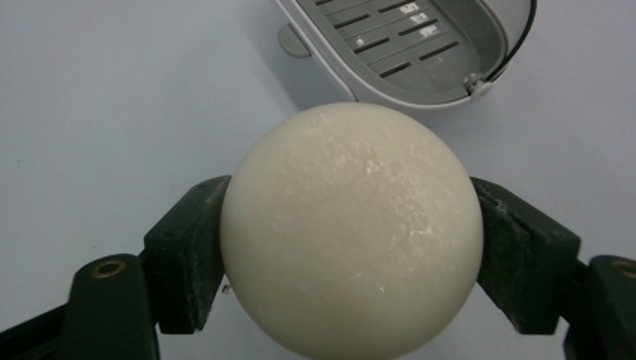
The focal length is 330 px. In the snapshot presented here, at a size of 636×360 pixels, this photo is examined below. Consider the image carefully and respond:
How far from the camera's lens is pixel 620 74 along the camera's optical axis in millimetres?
171

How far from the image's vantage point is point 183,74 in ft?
0.659

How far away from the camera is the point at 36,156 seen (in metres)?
0.197

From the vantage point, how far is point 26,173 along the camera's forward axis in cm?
19.4

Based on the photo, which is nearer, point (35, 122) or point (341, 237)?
point (341, 237)

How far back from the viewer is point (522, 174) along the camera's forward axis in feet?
0.534

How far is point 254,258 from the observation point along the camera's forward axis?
7.5 centimetres

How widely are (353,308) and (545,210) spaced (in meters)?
0.135

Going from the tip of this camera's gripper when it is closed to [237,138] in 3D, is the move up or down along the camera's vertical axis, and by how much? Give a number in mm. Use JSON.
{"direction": "up", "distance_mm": 30}

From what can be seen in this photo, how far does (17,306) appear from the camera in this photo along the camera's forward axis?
17.2cm

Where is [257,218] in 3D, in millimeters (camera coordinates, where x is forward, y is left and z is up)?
(75, 14, -9)

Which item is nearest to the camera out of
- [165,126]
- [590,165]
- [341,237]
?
[341,237]

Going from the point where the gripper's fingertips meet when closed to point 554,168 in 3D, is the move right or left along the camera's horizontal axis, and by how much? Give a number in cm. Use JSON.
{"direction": "right", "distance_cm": 10.9}

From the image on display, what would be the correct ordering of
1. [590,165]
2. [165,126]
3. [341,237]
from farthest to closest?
[165,126] > [590,165] > [341,237]

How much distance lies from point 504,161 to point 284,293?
5.63 inches

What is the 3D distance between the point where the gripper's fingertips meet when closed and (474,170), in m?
0.090

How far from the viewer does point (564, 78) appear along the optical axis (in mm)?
174

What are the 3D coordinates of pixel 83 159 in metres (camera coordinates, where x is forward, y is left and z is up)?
(0.192, 0.139, 0.012)

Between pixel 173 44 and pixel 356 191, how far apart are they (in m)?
0.191

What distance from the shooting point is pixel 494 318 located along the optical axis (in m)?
0.147

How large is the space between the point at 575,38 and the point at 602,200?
0.300ft

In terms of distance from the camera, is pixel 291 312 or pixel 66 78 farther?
pixel 66 78

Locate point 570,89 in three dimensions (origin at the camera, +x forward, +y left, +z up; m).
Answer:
(0.172, -0.135, 0.048)

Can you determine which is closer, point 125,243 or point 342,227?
point 342,227

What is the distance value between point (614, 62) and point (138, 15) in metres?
0.286

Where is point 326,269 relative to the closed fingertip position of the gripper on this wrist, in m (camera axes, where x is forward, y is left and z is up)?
(-0.041, 0.007, -0.013)

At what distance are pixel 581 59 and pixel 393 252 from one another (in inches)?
7.23
